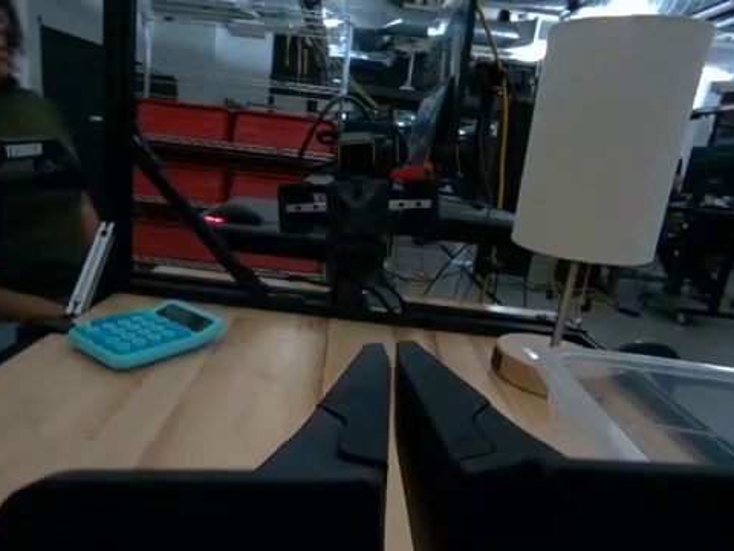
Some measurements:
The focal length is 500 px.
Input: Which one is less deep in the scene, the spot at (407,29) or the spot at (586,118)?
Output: The spot at (586,118), it seems.
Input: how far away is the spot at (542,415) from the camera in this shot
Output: Estimated at 1.8 ft.
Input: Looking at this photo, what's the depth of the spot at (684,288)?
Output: 15.1 ft from the camera.
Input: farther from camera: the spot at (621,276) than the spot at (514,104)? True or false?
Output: true
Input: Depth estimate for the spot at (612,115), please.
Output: 1.7 ft from the camera.
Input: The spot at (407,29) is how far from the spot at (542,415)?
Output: 16.1 ft or so.
